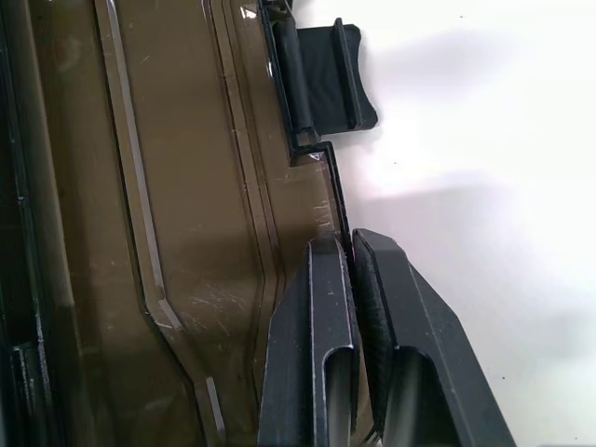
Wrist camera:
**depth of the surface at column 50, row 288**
Roughly 0.083 meters

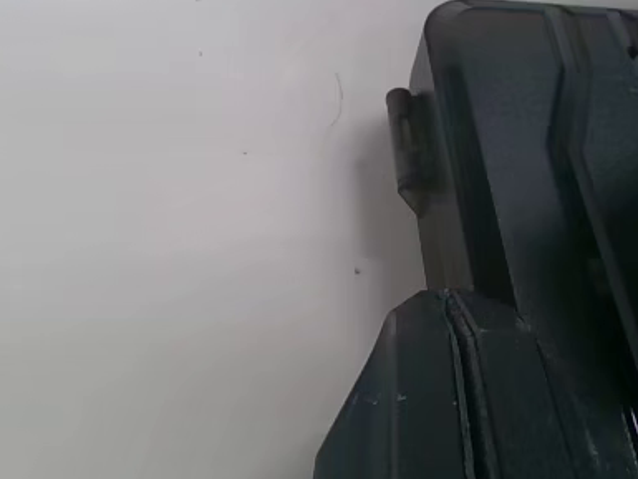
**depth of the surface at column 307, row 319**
Roughly 0.116 meters

